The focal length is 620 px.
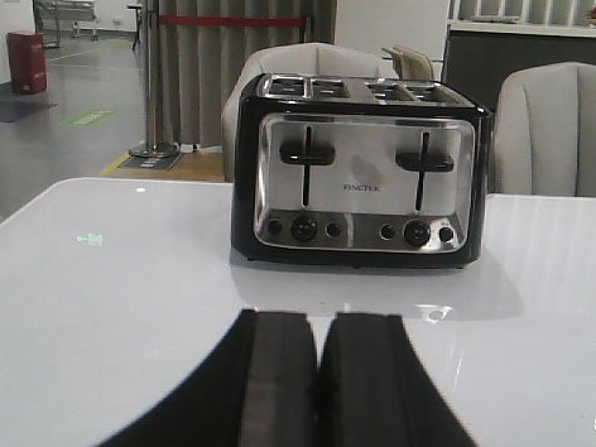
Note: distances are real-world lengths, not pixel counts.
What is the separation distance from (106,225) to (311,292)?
29.4 cm

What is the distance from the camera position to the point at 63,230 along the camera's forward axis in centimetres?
73.1

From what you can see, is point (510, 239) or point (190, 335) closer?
point (190, 335)

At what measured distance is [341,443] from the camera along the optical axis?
79mm

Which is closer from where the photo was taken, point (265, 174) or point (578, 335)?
point (578, 335)

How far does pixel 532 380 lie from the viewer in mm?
470

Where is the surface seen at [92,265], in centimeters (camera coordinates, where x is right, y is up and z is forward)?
(-20.9, -4.3, 64.4)

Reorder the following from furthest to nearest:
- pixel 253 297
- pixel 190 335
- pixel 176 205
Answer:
pixel 176 205, pixel 253 297, pixel 190 335

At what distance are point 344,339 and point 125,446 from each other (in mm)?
42

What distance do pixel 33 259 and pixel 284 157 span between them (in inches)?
11.10

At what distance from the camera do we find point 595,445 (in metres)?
0.40

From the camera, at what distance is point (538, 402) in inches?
17.49

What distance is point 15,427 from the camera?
0.41 metres

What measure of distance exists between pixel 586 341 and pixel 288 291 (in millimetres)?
271

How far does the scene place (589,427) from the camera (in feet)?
1.38

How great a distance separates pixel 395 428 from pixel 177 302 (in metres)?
0.51

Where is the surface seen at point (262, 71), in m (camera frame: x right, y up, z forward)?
(-0.087, 0.371, 1.509)

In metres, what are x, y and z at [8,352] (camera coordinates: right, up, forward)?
(-0.220, -0.098, 0.485)

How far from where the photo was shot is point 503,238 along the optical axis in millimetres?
767

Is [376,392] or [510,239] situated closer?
[376,392]

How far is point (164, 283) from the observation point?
1.998ft

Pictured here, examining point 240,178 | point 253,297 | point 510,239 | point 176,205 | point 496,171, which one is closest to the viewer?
point 253,297

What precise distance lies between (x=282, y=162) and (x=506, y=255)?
29.3 centimetres
